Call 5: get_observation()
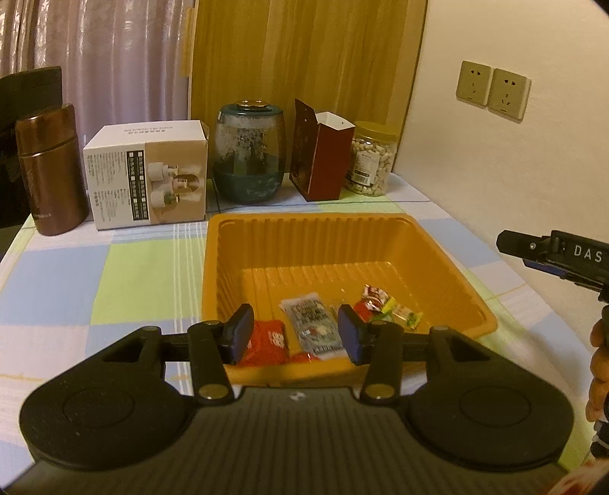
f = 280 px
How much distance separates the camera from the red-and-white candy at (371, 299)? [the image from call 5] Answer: Roughly 30.4 centimetres.
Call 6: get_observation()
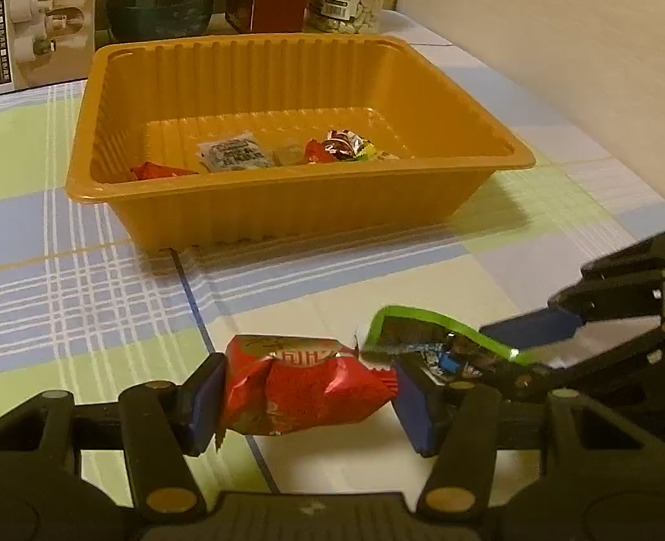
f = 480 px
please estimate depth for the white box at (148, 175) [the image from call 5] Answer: 34.9 centimetres or so.
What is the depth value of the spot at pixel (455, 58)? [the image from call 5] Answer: I'd estimate 44.6 centimetres.
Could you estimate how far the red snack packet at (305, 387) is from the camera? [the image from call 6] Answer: 13.7 centimetres.
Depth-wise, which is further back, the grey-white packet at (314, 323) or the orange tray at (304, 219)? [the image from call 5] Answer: The orange tray, by depth.
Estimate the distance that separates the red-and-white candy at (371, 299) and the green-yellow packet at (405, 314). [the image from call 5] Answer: approx 4.4 centimetres
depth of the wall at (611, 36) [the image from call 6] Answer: Roughly 41.2 centimetres from the viewpoint.
